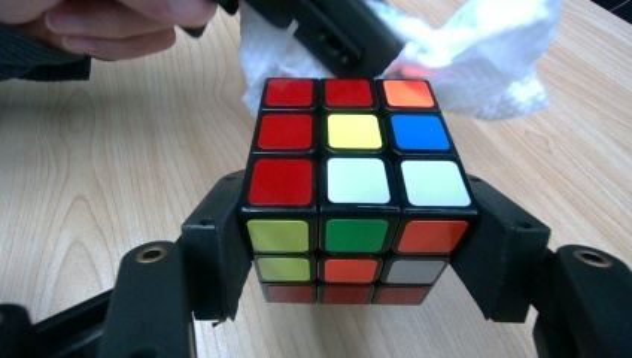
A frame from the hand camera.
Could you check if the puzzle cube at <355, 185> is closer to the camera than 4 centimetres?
no
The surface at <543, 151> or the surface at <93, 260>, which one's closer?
the surface at <93, 260>
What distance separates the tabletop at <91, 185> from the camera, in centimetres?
18.5 centimetres
